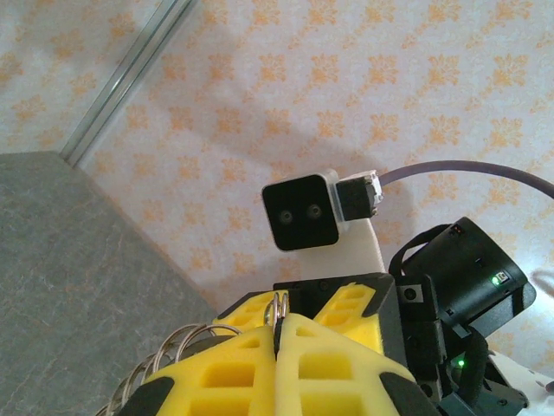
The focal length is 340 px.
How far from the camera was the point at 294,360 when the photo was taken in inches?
2.72

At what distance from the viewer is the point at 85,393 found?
396 mm

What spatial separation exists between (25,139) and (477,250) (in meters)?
0.689

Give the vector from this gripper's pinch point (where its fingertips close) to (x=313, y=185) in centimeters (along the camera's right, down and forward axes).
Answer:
(2.1, -4.7, 9.2)

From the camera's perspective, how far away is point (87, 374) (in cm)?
41.3

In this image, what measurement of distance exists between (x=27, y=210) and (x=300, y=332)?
0.585 meters

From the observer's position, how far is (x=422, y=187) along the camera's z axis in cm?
59.0

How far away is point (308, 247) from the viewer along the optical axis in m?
0.195

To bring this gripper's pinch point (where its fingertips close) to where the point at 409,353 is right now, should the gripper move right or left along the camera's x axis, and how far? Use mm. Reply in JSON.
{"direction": "right", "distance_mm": 67}

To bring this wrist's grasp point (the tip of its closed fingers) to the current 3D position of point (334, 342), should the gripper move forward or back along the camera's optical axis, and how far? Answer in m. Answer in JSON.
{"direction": "back", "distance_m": 0.017}

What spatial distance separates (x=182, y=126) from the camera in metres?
0.658

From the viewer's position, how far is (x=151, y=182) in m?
0.697

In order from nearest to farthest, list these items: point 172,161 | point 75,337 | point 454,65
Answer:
point 75,337
point 454,65
point 172,161

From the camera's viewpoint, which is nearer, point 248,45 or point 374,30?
point 374,30

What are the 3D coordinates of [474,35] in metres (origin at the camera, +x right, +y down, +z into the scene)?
(0.314, -0.268, 0.523)

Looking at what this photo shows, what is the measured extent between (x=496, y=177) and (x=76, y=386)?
26.60 inches

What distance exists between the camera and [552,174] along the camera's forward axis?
0.541 m

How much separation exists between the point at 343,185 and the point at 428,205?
47.0 centimetres

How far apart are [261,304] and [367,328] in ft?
0.208

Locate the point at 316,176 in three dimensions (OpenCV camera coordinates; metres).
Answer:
(0.023, -0.017, 0.183)

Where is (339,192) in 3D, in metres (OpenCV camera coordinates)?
(0.037, -0.009, 0.188)

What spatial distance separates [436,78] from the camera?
0.548m

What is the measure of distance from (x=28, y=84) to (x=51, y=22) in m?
0.105

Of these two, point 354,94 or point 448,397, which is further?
point 354,94

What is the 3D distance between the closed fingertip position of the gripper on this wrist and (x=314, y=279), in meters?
0.102

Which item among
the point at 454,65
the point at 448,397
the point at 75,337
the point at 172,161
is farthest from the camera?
the point at 172,161
